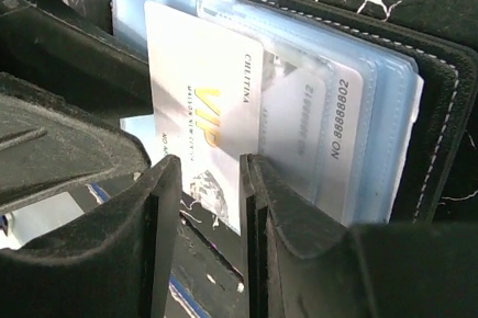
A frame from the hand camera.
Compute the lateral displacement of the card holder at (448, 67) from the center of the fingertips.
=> 56 millimetres right
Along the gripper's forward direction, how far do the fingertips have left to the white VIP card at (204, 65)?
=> approx. 24 millimetres
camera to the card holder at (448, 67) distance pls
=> approx. 96 millimetres
